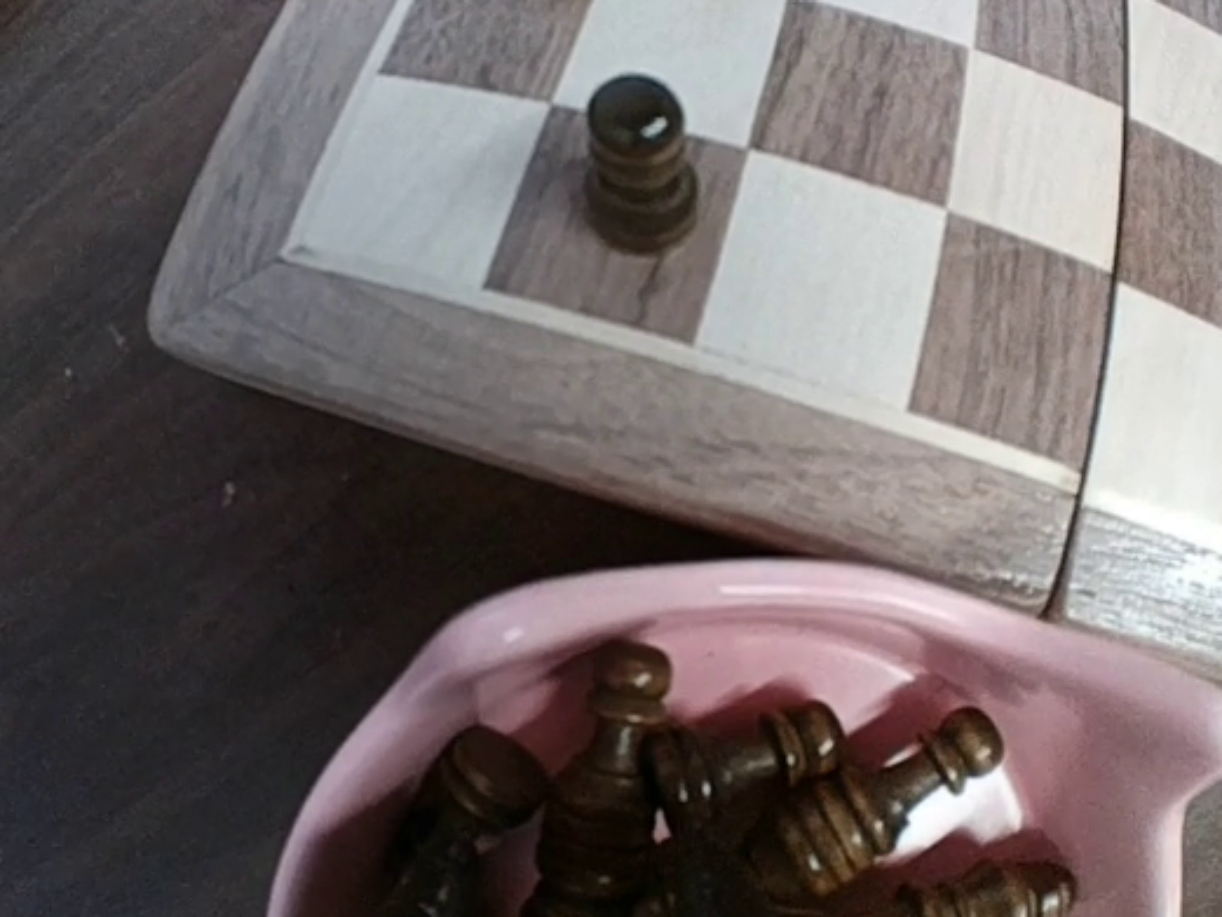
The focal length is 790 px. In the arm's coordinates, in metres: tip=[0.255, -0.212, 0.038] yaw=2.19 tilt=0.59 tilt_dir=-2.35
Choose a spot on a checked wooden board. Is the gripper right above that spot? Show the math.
Checked wooden board: pixel (859, 369)
Going straight down, the gripper lands at: (584, 848)
Gap right in the image ≈ 0.037 m
Gap up in the image ≈ 0.064 m
Image right, in the arm's axes = (cos(yaw), sin(yaw)) = (cos(2.19), sin(2.19)) = (-0.580, 0.814)
Image up, in the arm's axes = (-sin(yaw), cos(yaw)) = (-0.814, -0.580)
Move = gap right × image right + gap up × image up = 0.037 × (-0.580, 0.814) + 0.064 × (-0.814, -0.580) = (-0.074, -0.007) m
New position = tip + move = (0.255, -0.212) + (-0.074, -0.007) = (0.181, -0.219) m
Distance to move = √((-0.074)² + (-0.007)²) = 0.074 m
Lined up (within 0.02 m)? 0.074 ≥ 0.02, so no
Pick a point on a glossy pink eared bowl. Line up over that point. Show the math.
Glossy pink eared bowl: pixel (1119, 737)
Going straight down, the gripper lands at: (584, 848)
Gap right in the image ≈ 0.062 m
Gap up in the image ≈ 0.017 m
Image right, in the arm's axes = (cos(yaw), sin(yaw)) = (cos(2.19), sin(2.19)) = (-0.580, 0.814)
Image up, in the arm's axes = (-sin(yaw), cos(yaw)) = (-0.814, -0.580)
Move = gap right × image right + gap up × image up = 0.062 × (-0.580, 0.814) + 0.017 × (-0.814, -0.580) = (-0.050, 0.041) m
New position = tip + move = (0.255, -0.212) + (-0.050, 0.041) = (0.205, -0.171) m
Distance to move = √((-0.050)² + 0.041²) = 0.065 m
Lined up before the move (within 0.02 m)? 0.065 ≥ 0.02, so no
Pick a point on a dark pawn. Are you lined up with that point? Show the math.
Dark pawn: pixel (639, 186)
Going straight down, the gripper lands at: (584, 848)
Gap right in the image ≈ 0.009 m
Gap up in the image ≈ 0.082 m
Image right, in the arm's axes = (cos(yaw), sin(yaw)) = (cos(2.19), sin(2.19)) = (-0.580, 0.814)
Image up, in the arm's axes = (-sin(yaw), cos(yaw)) = (-0.814, -0.580)
Move = gap right × image right + gap up × image up = 0.009 × (-0.580, 0.814) + 0.082 × (-0.814, -0.580) = (-0.072, -0.040) m
New position = tip + move = (0.255, -0.212) + (-0.072, -0.040) = (0.183, -0.252) m
Distance to move = √((-0.072)² + (-0.040)²) = 0.082 m
Lined up (within 0.02 m)? 0.082 ≥ 0.02, so no
